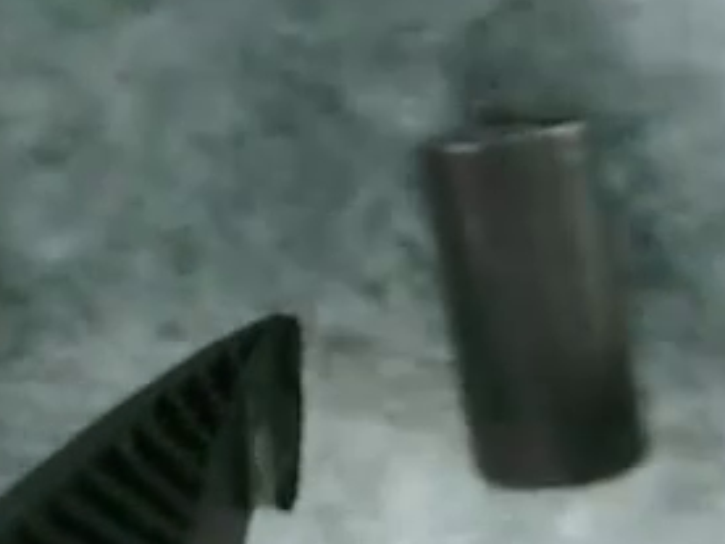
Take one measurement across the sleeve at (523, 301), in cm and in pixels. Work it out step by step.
Physical size ≈ 1.8 cm
Edge pixels: (447, 316), (623, 283)
Size in the image = √((623 − 447)² + (316 − 283)²) = 179 px
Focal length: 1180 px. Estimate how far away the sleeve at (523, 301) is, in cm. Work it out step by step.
Distance from the camera = focal length × physical size ÷ size in the image = 1180 × 1.8 ÷ 179 = 11.9 cm
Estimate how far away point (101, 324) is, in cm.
12.8
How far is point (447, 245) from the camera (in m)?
0.12
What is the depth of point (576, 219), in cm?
11.8
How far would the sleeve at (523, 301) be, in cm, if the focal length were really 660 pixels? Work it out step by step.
Distance from the camera = focal length × physical size ÷ size in the image = 660 × 1.8 ÷ 179 = 6.6 cm
